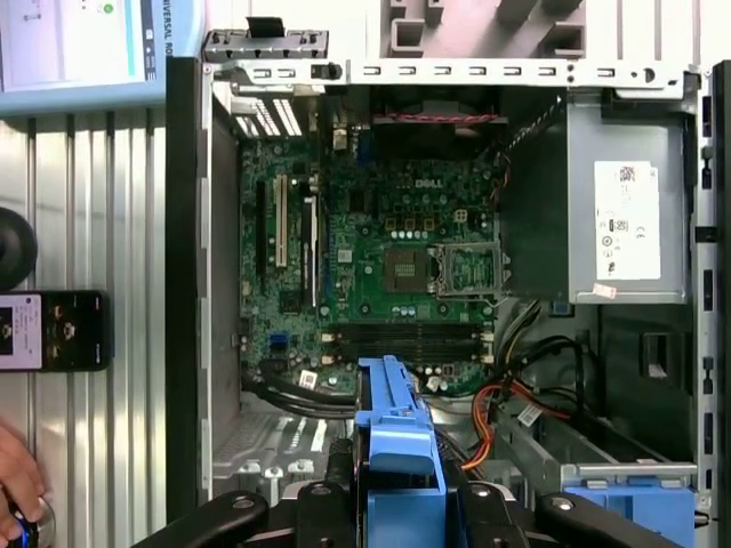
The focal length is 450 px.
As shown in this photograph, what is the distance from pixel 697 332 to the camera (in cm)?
28.6

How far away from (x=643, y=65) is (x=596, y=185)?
0.256ft

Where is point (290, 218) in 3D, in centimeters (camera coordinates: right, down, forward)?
(-7.1, -5.8, 43.0)

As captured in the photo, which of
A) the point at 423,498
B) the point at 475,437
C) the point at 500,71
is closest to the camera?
the point at 423,498

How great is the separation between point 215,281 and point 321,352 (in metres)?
0.17

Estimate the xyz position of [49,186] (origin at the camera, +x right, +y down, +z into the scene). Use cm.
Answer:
(-31.9, -9.3, 45.1)

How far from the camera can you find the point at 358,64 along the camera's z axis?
280mm

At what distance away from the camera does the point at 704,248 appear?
0.937ft

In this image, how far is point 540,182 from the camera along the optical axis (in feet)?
1.12

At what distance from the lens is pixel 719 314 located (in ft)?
0.94

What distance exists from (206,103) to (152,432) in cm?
33.2

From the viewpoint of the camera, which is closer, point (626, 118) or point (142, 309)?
point (626, 118)

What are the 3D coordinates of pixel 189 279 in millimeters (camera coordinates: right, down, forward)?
(-109, 0, 279)

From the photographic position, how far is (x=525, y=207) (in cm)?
37.4

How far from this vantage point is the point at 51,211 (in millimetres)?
450

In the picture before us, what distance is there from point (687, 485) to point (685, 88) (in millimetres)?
257

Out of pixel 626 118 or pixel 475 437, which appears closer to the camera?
pixel 626 118

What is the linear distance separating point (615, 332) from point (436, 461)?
35.9 cm

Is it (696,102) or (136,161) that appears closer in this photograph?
(696,102)

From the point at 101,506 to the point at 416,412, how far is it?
45.3cm

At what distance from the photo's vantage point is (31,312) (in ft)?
1.44

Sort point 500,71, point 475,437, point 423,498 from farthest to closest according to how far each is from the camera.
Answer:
point 475,437 > point 500,71 > point 423,498

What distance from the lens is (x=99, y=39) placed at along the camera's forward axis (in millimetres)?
422
